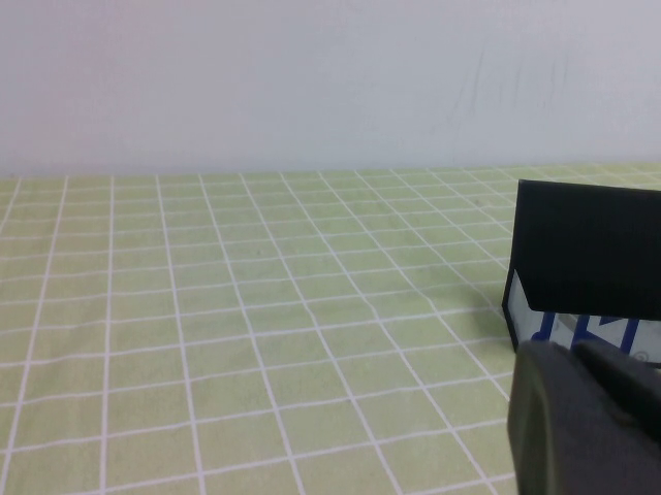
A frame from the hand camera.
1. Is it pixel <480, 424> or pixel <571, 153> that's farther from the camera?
Pixel <571, 153>.
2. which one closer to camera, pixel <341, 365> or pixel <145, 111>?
Pixel <341, 365>.
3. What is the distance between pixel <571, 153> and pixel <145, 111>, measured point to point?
57.4 cm.
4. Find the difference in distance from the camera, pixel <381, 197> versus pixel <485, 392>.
32.8 cm.
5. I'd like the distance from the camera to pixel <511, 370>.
41.8 cm.
